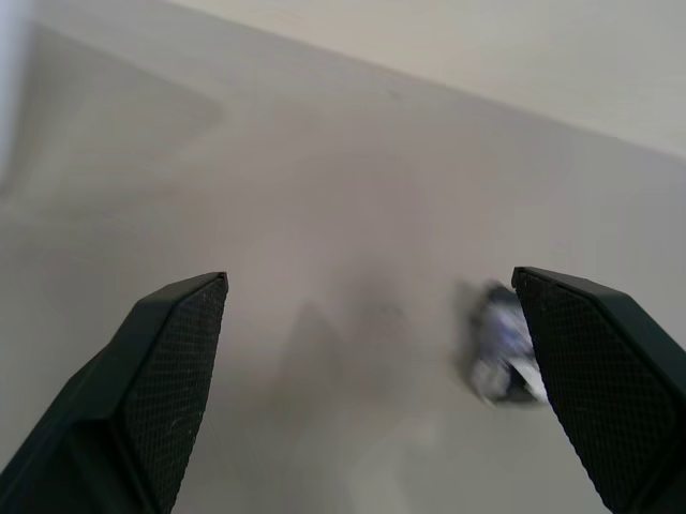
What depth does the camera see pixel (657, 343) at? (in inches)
2.5 inches
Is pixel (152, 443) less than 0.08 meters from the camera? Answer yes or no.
yes
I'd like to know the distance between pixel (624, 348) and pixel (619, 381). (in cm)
0.6 centimeters
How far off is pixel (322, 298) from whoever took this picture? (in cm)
15.9 centimeters
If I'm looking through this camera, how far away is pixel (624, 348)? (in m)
0.064 meters
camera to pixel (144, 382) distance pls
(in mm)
61 millimeters
